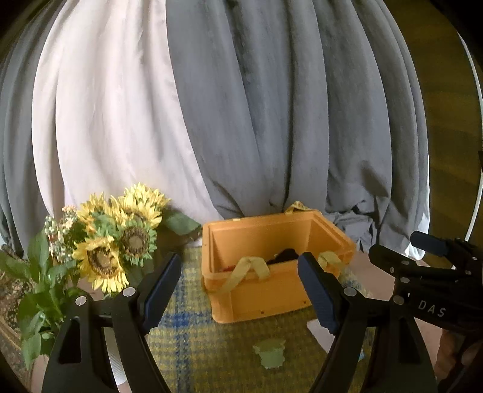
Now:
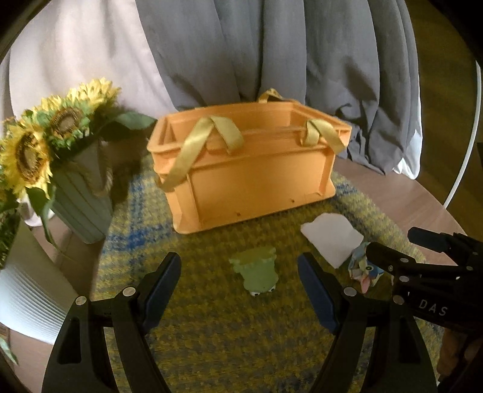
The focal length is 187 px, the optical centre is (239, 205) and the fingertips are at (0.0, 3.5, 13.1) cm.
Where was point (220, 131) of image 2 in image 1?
[255, 269]
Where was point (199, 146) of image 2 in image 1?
[240, 279]
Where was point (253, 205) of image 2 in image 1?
[273, 305]
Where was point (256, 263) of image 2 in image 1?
[270, 351]
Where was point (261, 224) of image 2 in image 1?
[278, 320]
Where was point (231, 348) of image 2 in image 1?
out of view
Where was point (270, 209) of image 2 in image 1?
[286, 308]
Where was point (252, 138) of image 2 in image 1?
[277, 271]
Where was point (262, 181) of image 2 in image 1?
[282, 292]
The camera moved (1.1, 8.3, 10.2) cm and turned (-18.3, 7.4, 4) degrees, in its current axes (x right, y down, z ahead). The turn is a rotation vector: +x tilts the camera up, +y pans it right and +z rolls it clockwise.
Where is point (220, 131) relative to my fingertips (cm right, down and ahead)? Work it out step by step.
Match in image 1: (255, 269)
Lens distortion: too large to triangulate
Estimated depth ≈ 18.2 cm
Right of the camera ≈ -1.9 cm
Down from the camera ≈ -7.7 cm
From the fingertips = (right, down, depth) - fingertips = (-1.9, -7.7, 18.2) - (0.0, 3.5, 13.1) = (-1.9, -11.2, 5.1) cm
Between the fingers? no
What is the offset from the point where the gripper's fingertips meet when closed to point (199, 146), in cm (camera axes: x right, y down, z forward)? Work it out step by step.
Match in image 1: (240, 279)
Lens distortion: too large to triangulate
Estimated depth ≈ 18.3 cm
Right of the camera ≈ -4.1 cm
Down from the camera ≈ -6.1 cm
From the fingertips = (right, down, depth) - fingertips = (-4.1, -6.1, 18.3) - (0.0, 3.5, 13.1) = (-4.1, -9.6, 5.2) cm
Between the fingers? no
